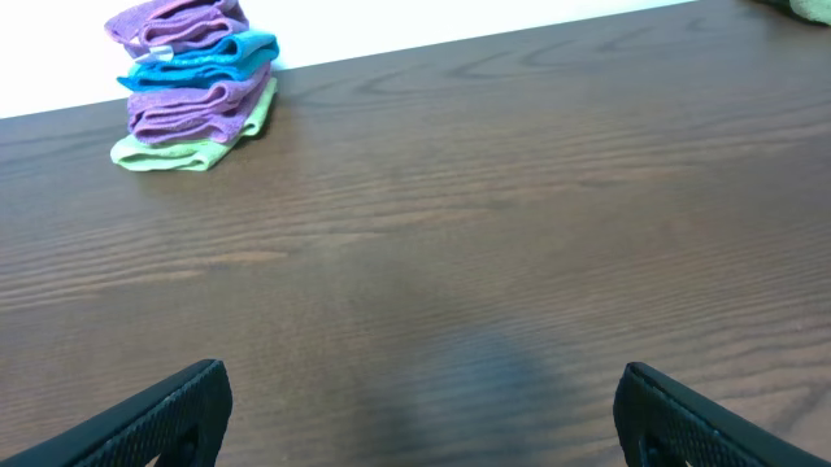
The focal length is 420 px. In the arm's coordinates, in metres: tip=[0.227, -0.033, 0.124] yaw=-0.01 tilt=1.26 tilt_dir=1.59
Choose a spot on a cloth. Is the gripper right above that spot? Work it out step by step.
Cloth: at (195, 155)
Going straight down, the gripper lands: below the image
Error right in the image ≈ -0.226 m
Error up in the image ≈ 0.300 m
Image right, in the arm's axes = (cos(yaw), sin(yaw)) = (cos(-0.01), sin(-0.01)) = (1.000, -0.010)
Image up, in the arm's axes = (-sin(yaw), cos(yaw)) = (0.010, 1.000)
Move = error right * image right + error up * image up = -0.226 * (1.000, -0.010) + 0.300 * (0.010, 1.000) = (-0.223, 0.302) m
New position = tip + move = (0.227, -0.033) + (-0.223, 0.302) = (0.004, 0.269) m
Distance to move = sqrt((-0.223)^2 + 0.302^2) = 0.375 m
Lined up (within 0.02 m)? 0.375 >= 0.02, so no
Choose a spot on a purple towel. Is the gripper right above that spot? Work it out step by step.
Purple towel: at (183, 114)
Going straight down, the gripper lands: below the image
Error right in the image ≈ -0.230 m
Error up in the image ≈ 0.318 m
Image right, in the arm's axes = (cos(yaw), sin(yaw)) = (cos(-0.01), sin(-0.01)) = (1.000, -0.010)
Image up, in the arm's axes = (-sin(yaw), cos(yaw)) = (0.010, 1.000)
Move = error right * image right + error up * image up = -0.230 * (1.000, -0.010) + 0.318 * (0.010, 1.000) = (-0.227, 0.320) m
New position = tip + move = (0.227, -0.033) + (-0.227, 0.320) = (0.000, 0.287) m
Distance to move = sqrt((-0.227)^2 + 0.320^2) = 0.392 m
Lined up (within 0.02 m)? 0.392 >= 0.02, so no
